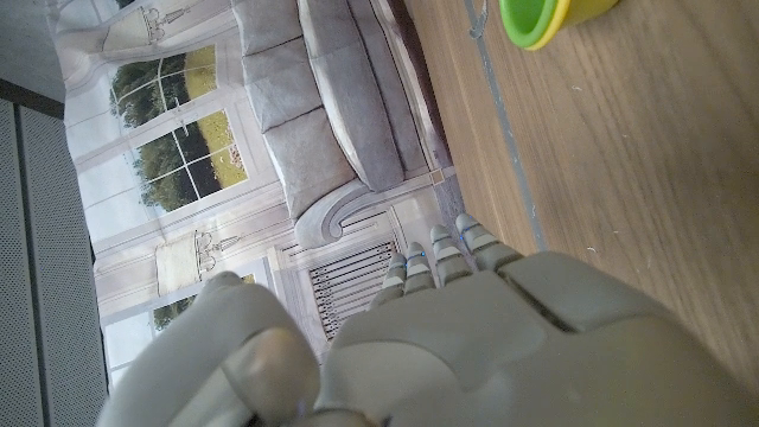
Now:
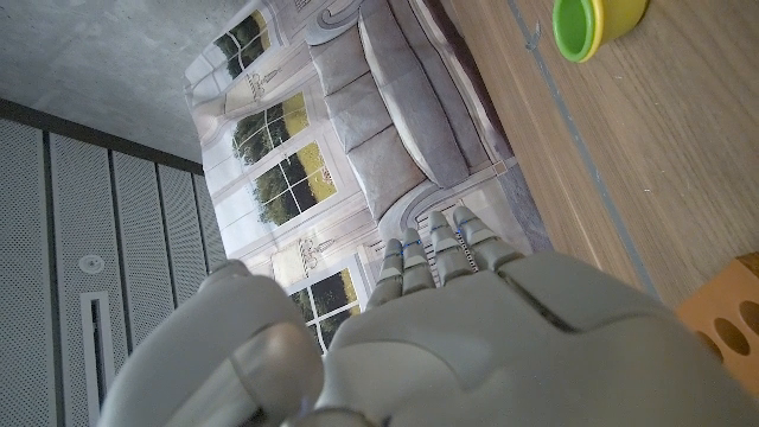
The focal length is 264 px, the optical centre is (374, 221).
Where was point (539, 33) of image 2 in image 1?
[485, 15]
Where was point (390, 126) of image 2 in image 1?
[319, 108]
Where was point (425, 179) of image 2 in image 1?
[354, 178]
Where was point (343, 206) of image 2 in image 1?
[254, 197]
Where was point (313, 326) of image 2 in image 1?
hidden
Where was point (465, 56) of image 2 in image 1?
[412, 40]
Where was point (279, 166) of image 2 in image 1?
[172, 135]
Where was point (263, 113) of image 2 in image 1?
[158, 62]
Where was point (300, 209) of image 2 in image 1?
[199, 194]
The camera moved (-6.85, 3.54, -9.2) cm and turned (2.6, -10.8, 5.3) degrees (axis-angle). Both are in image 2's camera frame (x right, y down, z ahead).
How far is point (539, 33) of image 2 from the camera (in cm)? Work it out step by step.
Match in image 1: (485, 15)
Lens distortion: small, but non-square pixels can throw off triangulation
Depth ≈ 33.4 cm
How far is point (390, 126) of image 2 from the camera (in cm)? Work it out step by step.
Match in image 1: (319, 108)
Lens distortion: small, but non-square pixels can throw off triangulation
Depth ≈ 67.1 cm
